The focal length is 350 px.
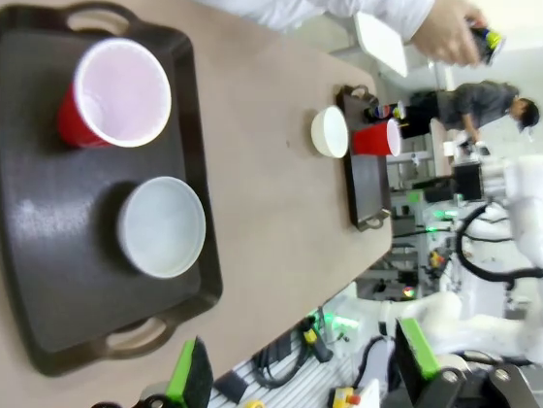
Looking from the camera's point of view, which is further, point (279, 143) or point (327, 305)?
point (327, 305)

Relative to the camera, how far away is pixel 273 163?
644 millimetres

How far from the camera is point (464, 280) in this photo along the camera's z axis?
2.791 metres

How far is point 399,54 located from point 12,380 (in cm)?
182.4

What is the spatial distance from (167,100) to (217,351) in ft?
1.217

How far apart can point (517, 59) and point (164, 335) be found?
520.3cm

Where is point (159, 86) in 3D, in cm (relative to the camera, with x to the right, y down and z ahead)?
(-10.9, -11.2, 31.6)

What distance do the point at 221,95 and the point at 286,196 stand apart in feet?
0.764

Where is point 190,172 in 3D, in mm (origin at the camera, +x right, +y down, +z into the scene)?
(-111, -43, 472)

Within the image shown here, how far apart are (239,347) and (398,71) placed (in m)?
1.436

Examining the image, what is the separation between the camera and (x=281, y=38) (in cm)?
68.2

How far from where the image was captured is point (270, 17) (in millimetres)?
636

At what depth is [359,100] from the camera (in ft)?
3.229

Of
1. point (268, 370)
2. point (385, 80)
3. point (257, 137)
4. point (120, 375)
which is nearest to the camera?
point (120, 375)

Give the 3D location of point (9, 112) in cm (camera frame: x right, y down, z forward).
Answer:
(-26.8, -9.1, 27.9)

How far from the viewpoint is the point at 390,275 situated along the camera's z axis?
264.4 centimetres

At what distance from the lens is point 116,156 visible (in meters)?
0.388

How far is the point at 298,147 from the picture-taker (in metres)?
0.712

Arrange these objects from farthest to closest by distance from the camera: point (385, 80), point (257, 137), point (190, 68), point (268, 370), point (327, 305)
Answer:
point (385, 80), point (327, 305), point (268, 370), point (257, 137), point (190, 68)

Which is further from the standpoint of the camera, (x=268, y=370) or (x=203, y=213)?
(x=268, y=370)

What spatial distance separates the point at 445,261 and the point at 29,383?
116.50 inches

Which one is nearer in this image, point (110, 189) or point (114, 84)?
point (114, 84)

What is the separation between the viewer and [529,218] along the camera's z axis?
592 mm
